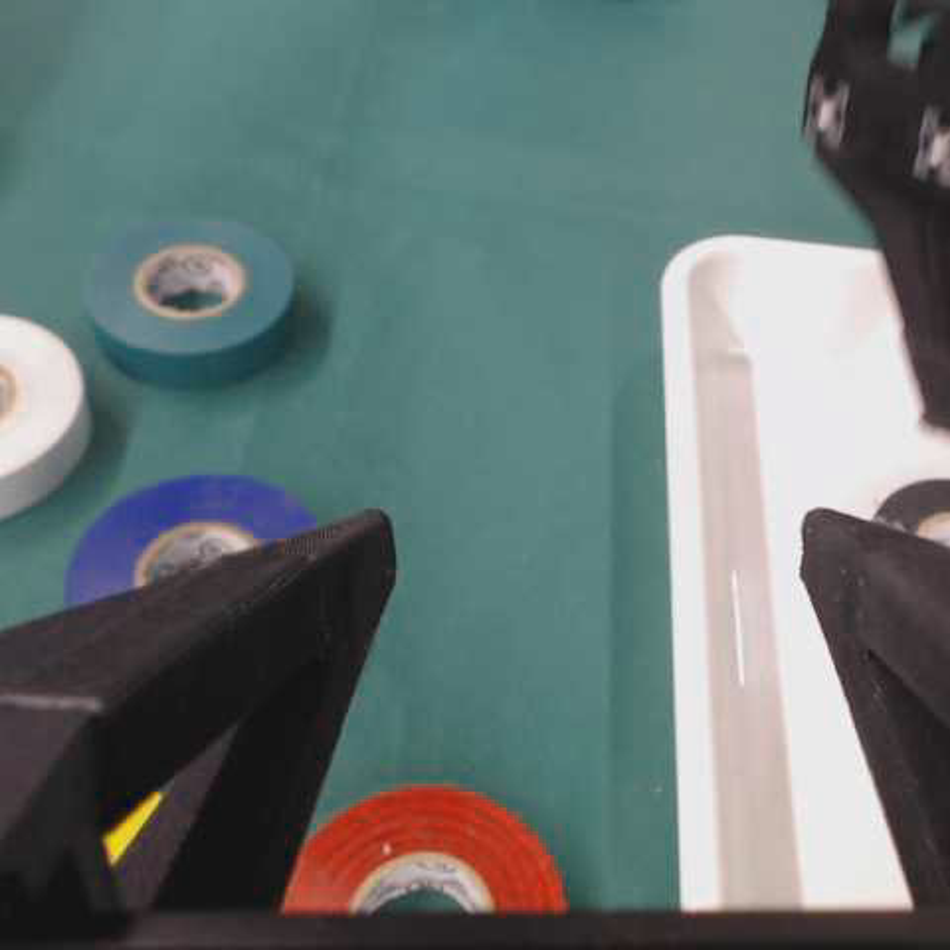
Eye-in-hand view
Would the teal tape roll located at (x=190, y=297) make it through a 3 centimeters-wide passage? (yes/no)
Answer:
no
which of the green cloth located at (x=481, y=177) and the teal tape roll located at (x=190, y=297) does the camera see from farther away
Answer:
the green cloth
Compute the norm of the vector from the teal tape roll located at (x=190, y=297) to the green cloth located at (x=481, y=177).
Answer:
approximately 136 millimeters
